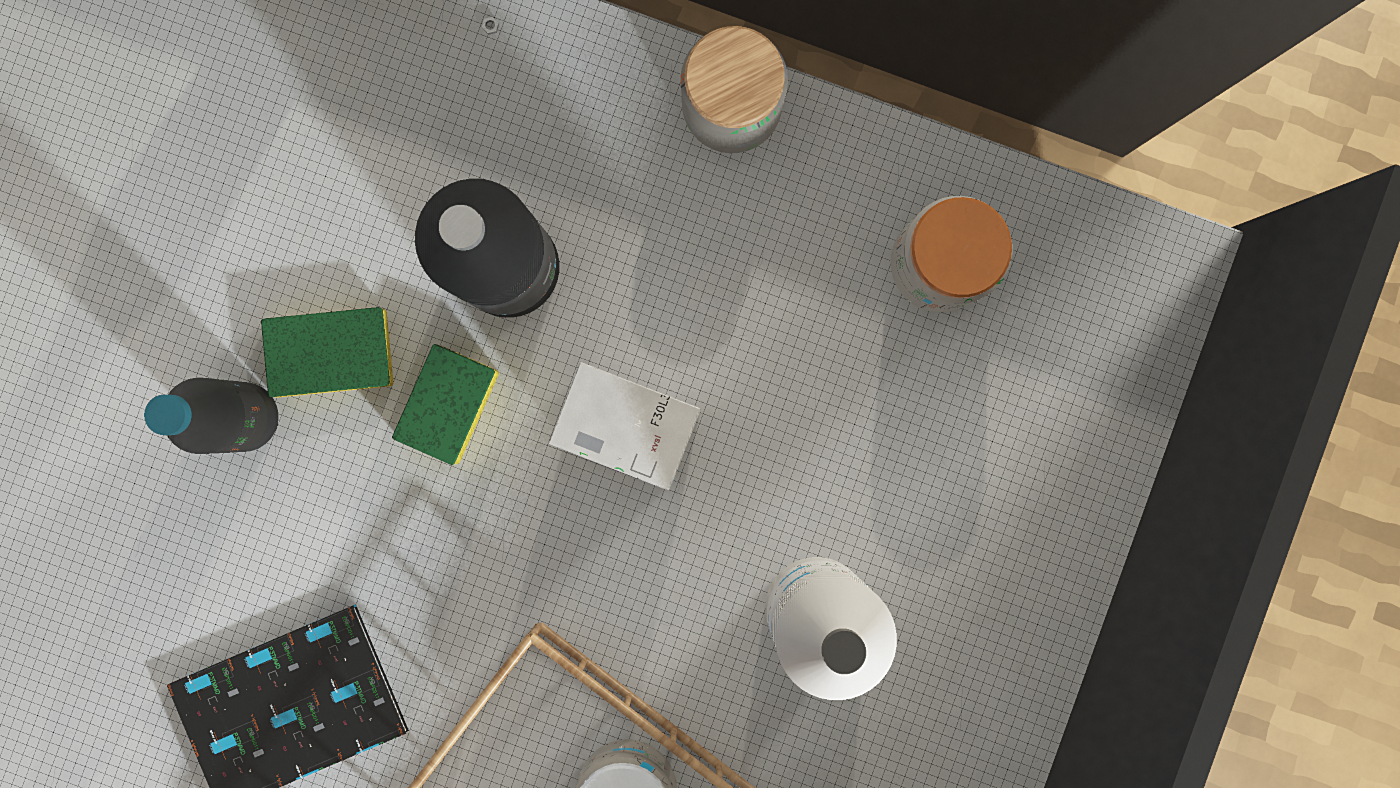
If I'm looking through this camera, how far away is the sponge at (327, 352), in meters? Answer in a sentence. The depth is 1.55 meters.
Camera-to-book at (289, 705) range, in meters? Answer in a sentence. The book at (289, 705) sits about 1.55 meters away.
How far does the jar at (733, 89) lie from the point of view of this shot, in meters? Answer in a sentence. The depth is 1.45 meters.
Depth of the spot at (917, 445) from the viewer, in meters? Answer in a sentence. I'd say 1.57 meters.
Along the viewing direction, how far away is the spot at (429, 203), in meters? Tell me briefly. 1.34 meters or so.
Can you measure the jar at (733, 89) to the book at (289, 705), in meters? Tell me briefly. ~0.64 meters
